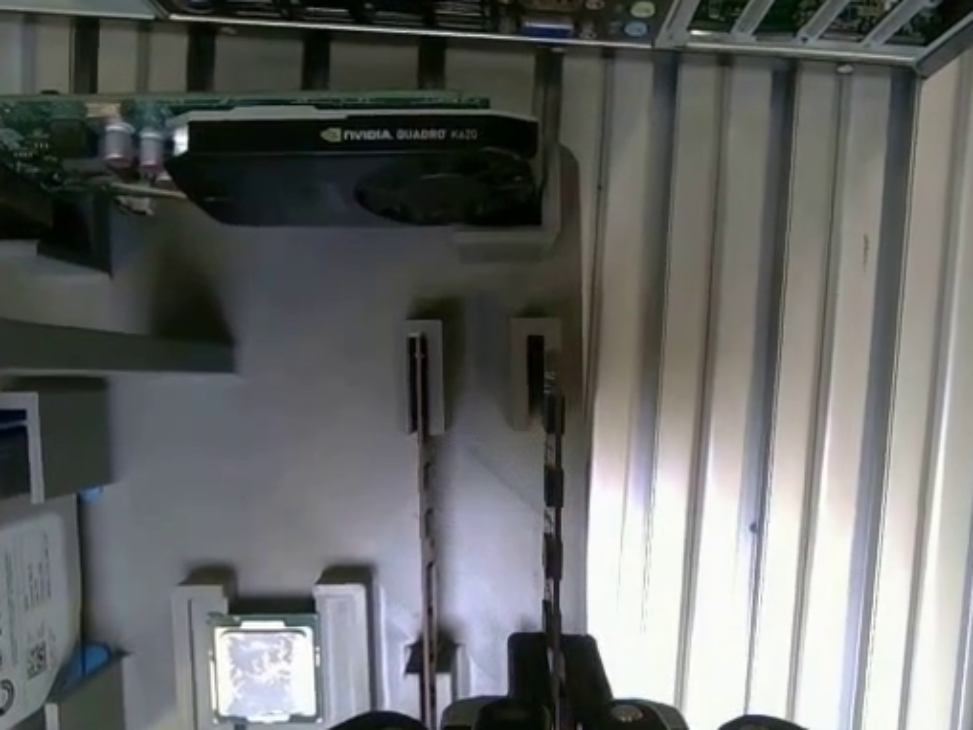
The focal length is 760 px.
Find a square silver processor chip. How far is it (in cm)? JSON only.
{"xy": [265, 656], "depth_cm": 24.7}
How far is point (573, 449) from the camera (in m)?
0.254
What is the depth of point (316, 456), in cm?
25.2
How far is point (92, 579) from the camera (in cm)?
25.6
